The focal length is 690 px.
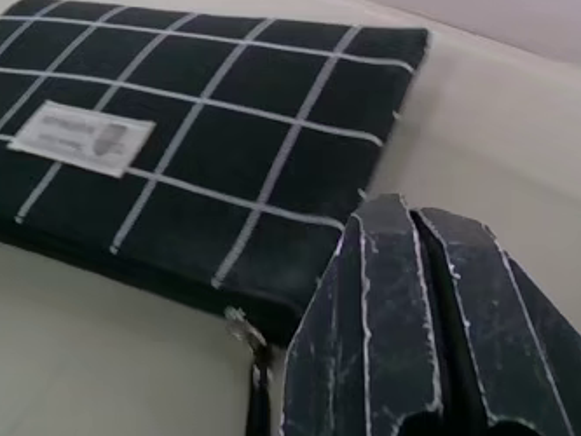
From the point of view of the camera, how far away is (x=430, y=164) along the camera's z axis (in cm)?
22.3

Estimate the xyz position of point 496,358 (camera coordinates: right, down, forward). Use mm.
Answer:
(19, 13, 62)

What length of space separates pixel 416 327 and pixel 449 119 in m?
0.180

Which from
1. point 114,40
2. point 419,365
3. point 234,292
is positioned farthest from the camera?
point 114,40

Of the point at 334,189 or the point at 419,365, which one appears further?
the point at 334,189

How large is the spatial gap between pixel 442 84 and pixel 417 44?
0.063 ft

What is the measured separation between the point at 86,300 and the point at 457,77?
0.148m

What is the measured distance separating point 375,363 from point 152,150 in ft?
0.580

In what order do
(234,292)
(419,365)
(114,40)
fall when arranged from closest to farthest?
(419,365)
(234,292)
(114,40)

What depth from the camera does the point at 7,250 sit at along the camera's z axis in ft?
0.808

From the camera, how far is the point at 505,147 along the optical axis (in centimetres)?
22.1

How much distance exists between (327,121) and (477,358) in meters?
0.161

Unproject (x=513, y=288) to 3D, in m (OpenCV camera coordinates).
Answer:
(0.023, 0.007, 0.070)

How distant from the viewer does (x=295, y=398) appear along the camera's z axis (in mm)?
64

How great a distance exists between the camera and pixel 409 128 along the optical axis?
234 millimetres

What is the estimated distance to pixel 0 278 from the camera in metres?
0.239

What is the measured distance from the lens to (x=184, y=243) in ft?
0.664

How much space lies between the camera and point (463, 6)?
0.891ft

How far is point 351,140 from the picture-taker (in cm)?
21.0

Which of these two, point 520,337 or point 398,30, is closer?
point 520,337

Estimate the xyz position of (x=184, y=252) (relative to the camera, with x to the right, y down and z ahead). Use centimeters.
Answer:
(-3.0, 0.9, 20.1)

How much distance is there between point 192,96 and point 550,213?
12.3 centimetres

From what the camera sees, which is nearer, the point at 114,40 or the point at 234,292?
the point at 234,292
